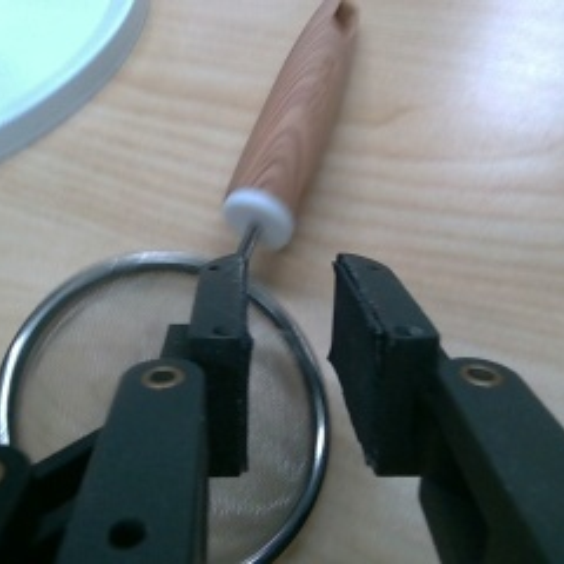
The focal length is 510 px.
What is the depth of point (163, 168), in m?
0.177
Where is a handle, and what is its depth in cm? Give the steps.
Pixel: (290, 137)
Edges: (264, 107), (330, 132)
Size in pixels = √((330 - 264)² + (132 - 107)²) = 71 px
Physical size ≈ 2.2 cm
Distance from the camera = focal length · physical size / size in pixels = 510 · 2.2 / 71 = 15.8 cm
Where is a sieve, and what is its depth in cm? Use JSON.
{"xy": [95, 330], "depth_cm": 14.7}
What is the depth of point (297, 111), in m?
0.156
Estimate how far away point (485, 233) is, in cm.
15.0
